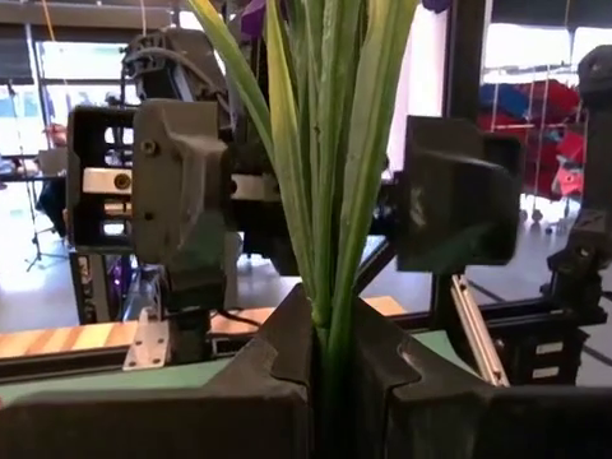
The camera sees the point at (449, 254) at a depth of 157 mm.
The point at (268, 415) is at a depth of 35 mm.
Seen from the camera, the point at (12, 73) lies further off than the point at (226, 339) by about 2723 mm.
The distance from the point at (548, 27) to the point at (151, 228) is 5126 mm.
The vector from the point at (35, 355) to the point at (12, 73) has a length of 3753 mm.
